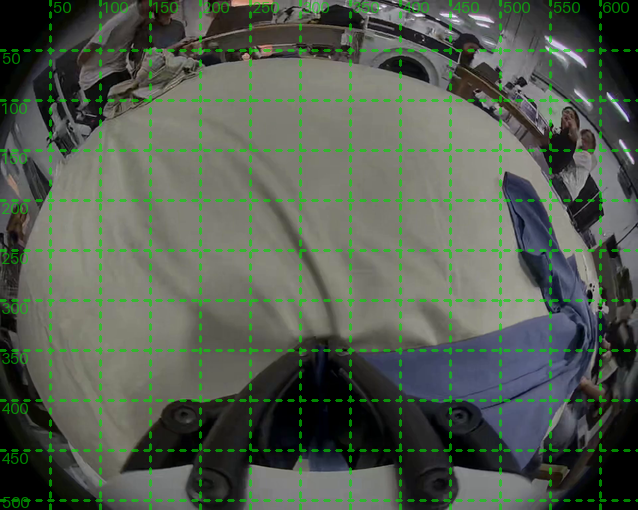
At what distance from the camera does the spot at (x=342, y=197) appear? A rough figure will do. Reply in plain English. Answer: The camera sees the spot at (x=342, y=197) at a depth of 5 inches.
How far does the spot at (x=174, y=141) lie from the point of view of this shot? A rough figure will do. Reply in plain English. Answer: The z-distance from the camera to the spot at (x=174, y=141) is 6 inches.
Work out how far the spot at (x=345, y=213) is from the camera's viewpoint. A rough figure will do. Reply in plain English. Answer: The range from the camera to the spot at (x=345, y=213) is 5 inches.
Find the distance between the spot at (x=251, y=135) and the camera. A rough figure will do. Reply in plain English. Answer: The camera's distance to the spot at (x=251, y=135) comes out to 6 inches.
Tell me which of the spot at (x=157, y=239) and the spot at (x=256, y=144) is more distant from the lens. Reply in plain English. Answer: Ranking the spot at (x=157, y=239) and the spot at (x=256, y=144) by depth, the farther comes out as the spot at (x=256, y=144).
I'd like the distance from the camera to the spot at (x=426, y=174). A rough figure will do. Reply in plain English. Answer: Along the camera's viewing axis, the spot at (x=426, y=174) is 6 inches out.
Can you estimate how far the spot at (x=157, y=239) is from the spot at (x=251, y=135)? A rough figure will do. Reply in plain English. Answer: distance from the spot at (x=251, y=135) to the spot at (x=157, y=239) is roughly 5 inches
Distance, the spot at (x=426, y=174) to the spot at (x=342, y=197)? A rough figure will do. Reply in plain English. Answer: Straight-line distance, the spot at (x=426, y=174) to the spot at (x=342, y=197): 4 inches.
